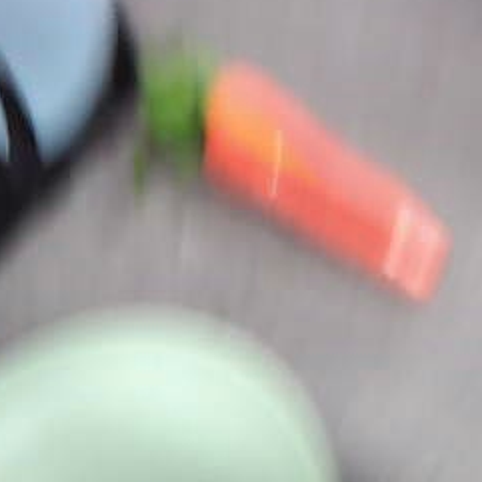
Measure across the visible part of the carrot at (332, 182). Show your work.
Real span ≈ 17.5 cm
Opposite edges: (142, 92), (447, 236)
Span in pixels = √((447 − 142)² + (236 − 92)²) = 337 px
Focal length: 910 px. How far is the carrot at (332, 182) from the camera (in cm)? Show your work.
Depth = focal length × real span / span in pixels = 910 × 17.5 / 337 = 47.3 cm
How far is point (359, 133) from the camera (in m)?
0.482
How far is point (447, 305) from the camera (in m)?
0.423
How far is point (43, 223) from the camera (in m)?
0.494
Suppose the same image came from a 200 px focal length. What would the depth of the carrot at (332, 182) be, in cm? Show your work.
Depth = focal length × real span / span in pixels = 200 × 17.5 / 337 = 10.4 cm
